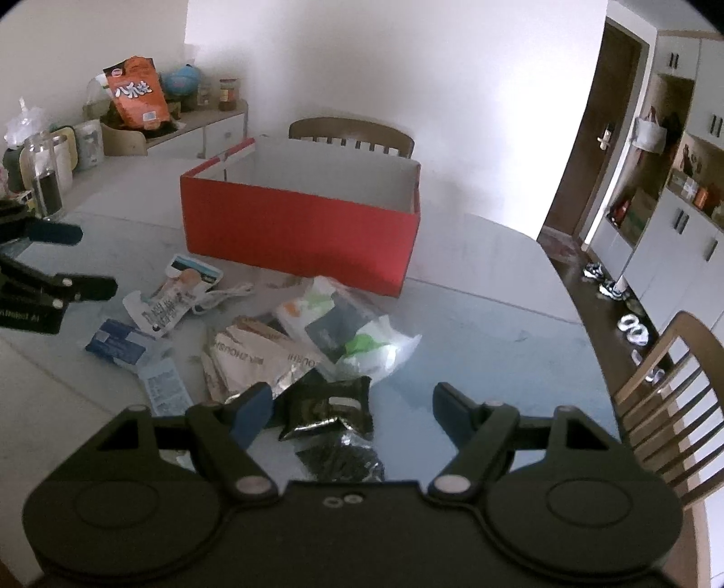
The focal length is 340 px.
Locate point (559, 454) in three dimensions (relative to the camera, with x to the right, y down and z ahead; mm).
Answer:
(46, 33, 60)

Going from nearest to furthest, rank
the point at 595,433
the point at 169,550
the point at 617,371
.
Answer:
the point at 169,550, the point at 595,433, the point at 617,371

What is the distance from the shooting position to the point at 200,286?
0.34m

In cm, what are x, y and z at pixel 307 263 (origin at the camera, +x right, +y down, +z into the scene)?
(-5.4, -5.2, 38.3)

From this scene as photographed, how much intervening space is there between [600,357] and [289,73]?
2.03 m

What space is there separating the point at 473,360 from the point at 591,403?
0.521ft

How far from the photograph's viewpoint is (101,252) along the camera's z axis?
37.9 centimetres

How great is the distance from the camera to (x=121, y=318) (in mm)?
300

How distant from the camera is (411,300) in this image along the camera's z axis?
393mm

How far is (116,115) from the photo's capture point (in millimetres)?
705

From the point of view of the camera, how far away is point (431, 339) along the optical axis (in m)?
0.35

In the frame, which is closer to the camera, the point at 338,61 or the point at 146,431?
the point at 146,431

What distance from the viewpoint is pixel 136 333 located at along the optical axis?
27.3cm

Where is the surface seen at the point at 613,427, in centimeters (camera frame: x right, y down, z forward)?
(29.3, 13.4, 28.0)

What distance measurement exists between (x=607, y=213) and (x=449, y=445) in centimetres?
296.3

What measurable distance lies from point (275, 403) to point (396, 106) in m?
1.16

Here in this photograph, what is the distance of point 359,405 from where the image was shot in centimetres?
24.7

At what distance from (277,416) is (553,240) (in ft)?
9.44

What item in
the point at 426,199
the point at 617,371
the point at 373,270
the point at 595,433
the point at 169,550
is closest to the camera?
the point at 169,550

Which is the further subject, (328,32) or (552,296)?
(328,32)

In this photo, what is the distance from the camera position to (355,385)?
0.26 metres

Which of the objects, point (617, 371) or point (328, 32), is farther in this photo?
point (617, 371)

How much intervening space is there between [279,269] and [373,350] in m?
0.18
